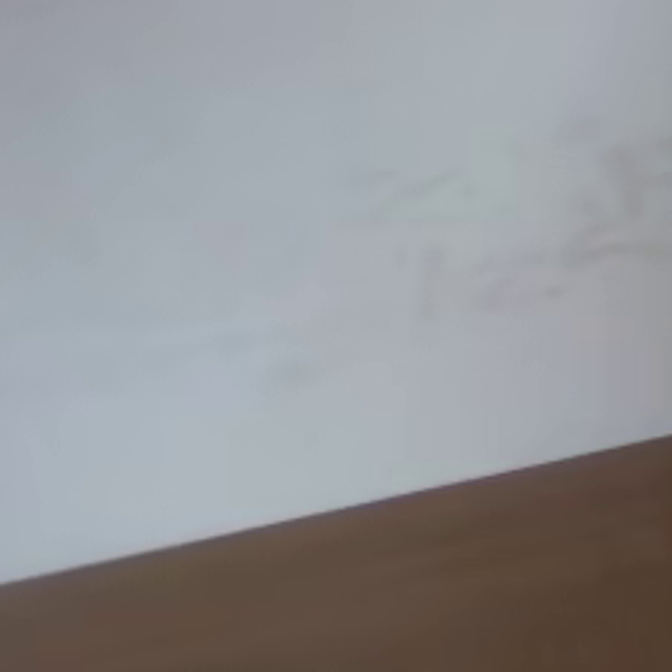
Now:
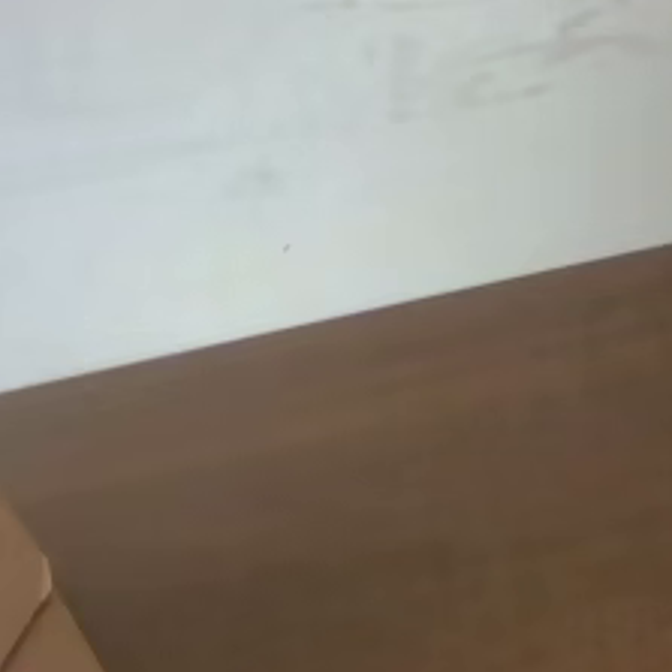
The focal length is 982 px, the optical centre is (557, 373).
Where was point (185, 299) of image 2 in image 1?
[217, 487]
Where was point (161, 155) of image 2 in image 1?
[203, 352]
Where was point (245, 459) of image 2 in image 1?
[273, 651]
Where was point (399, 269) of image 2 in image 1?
[423, 458]
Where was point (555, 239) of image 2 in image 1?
[573, 429]
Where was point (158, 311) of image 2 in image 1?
[191, 498]
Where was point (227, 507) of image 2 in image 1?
out of view
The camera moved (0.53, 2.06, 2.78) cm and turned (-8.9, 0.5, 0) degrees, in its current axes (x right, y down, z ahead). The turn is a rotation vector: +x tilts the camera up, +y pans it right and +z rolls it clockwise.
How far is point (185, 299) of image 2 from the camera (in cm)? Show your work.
In image 1: (217, 487)
Lens distortion: small
Corrected for the turn = (217, 487) rotated by (8.9, -0.5, 0) degrees = (209, 334)
Parallax in y = 334 - 299 = 35 px
Pixels from centre = 334 - 373 = -39 px
Depth = (focal length · move down - pixels from centre · move ahead) / parallax = (982 · 2.06 - (-39) · 2.78) / 35 = (2022.92 - (-108.42)) / 35 = 2131.34 / 35 = 60.9 cm
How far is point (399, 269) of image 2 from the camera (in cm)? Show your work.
In image 1: (423, 458)
Lens distortion: small
Corrected for the turn = (423, 458) rotated by (8.9, -0.5, 0) degrees = (414, 305)
Parallax in y = 305 - 269 = 36 px
Pixels from centre = 305 - 373 = -68 px
Depth = (focal length · move down - pixels from centre · move ahead) / parallax = (982 · 2.06 - (-68) · 2.78) / 36 = (2022.92 - (-189.04)) / 36 = 2211.96 / 36 = 61.4 cm
